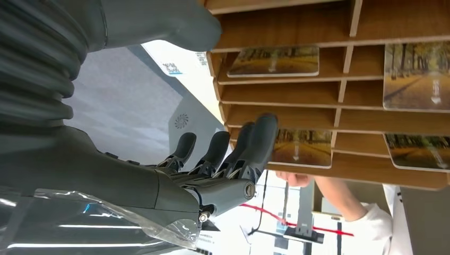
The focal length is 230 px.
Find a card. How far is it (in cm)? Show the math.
Pixel: (302, 148)
Edge pixels: (301, 165), (303, 129)
Apparent size = sqrt((303 - 301)^2 + (165 - 129)^2) = 36 px
Real size ≈ 3.0 cm
Distance = focal length * real size / apparent size = 230 * 3.0 / 36 = 19.2 cm
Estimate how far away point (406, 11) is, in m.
0.128
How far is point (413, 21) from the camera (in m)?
0.125
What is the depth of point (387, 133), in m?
0.168
